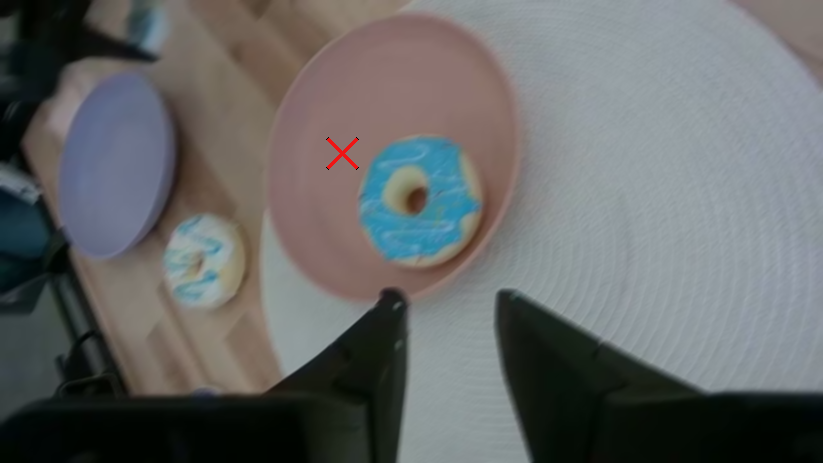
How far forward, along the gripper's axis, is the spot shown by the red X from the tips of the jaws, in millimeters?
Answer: 221
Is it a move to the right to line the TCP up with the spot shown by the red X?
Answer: No.
